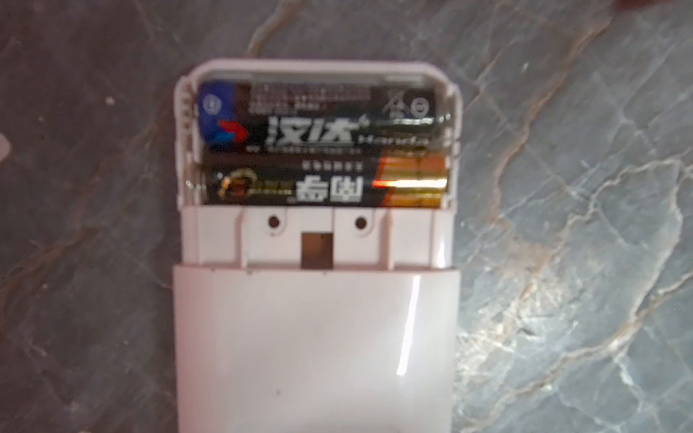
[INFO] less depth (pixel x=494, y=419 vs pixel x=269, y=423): Pixel x=269, y=423
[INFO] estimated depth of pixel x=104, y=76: 8.7 centimetres
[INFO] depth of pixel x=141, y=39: 8.7 centimetres
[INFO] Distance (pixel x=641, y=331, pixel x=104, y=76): 12.6 centimetres
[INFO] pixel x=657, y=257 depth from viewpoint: 9.6 centimetres
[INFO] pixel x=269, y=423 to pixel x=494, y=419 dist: 5.2 centimetres
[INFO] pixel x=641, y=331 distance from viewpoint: 9.6 centimetres
